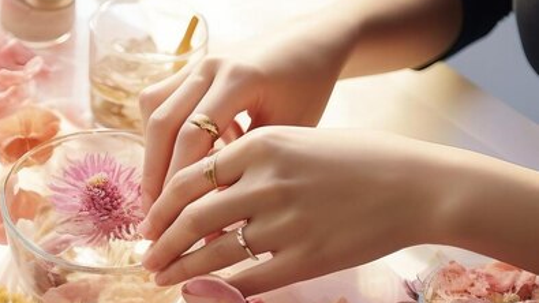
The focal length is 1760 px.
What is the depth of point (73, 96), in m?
1.137
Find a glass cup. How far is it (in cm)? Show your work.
Position in the image: (138, 52)
Opposite edges: (94, 120), (176, 0)
Size in pixels = sqrt((176 - 94)^2 + (120 - 0)^2) = 145 px
Physical size ≈ 9.1 cm
Depth = focal length * physical size / size in pixels = 1760 * 9.1 / 145 = 110.5 cm
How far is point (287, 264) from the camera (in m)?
0.951
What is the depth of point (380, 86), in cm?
115.7
